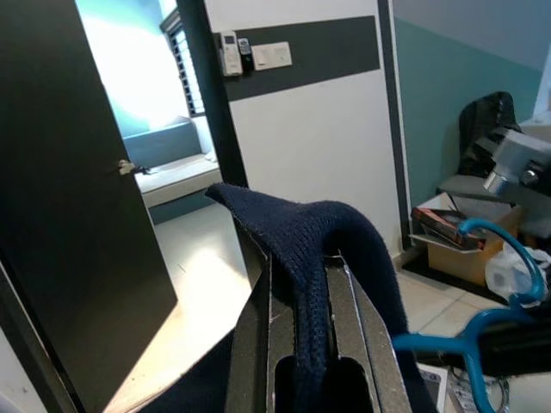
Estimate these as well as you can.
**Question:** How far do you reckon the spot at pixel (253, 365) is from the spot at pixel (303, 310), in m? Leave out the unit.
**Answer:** 0.015

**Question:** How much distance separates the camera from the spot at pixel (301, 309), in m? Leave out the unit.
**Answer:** 0.073

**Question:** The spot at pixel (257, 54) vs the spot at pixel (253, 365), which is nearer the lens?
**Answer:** spot at pixel (253, 365)

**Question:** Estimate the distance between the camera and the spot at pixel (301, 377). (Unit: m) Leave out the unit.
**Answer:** 0.066

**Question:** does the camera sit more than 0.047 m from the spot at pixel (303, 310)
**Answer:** Yes.

